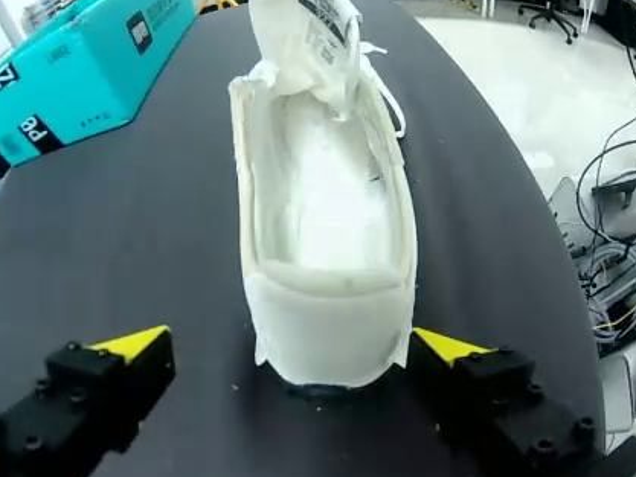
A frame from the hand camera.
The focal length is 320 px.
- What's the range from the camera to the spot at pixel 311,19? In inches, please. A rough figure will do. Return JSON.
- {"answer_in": 5}
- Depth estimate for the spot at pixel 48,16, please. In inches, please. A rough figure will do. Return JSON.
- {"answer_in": 66}
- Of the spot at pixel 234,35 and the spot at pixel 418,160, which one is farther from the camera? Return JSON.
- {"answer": "spot at pixel 234,35"}
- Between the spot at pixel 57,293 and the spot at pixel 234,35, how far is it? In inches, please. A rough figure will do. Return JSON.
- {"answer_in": 18}
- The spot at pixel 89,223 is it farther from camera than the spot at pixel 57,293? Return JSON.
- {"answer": true}
